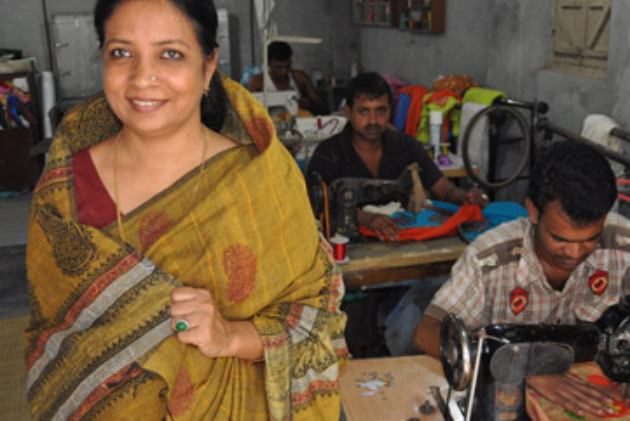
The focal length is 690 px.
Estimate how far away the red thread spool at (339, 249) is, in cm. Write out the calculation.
Edge pixels: (339, 235), (338, 263)
Physical size ≈ 11.4 cm
Size in pixels = √((339 − 338)² + (263 − 235)²) = 28 px
Distance from the camera = focal length × physical size / size in pixels = 690 × 11.4 / 28 = 280.9 cm
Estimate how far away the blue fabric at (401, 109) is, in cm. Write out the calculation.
Edge pixels: (405, 92), (397, 129)
Physical size ≈ 33.2 cm
Size in pixels = √((405 − 397)² + (129 − 92)²) = 38 px
Distance from the camera = focal length × physical size / size in pixels = 690 × 33.2 / 38 = 602.8 cm
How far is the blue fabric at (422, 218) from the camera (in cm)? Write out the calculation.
Edge pixels: (392, 216), (457, 211)
Physical size ≈ 29.5 cm
Size in pixels = √((457 − 392)² + (216 − 211)²) = 65 px
Distance from the camera = focal length × physical size / size in pixels = 690 × 29.5 / 65 = 313.2 cm
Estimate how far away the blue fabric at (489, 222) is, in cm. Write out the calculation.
Edge pixels: (459, 235), (524, 205)
Physical size ≈ 32.4 cm
Size in pixels = √((524 − 459)² + (235 − 205)²) = 72 px
Distance from the camera = focal length × physical size / size in pixels = 690 × 32.4 / 72 = 310.5 cm
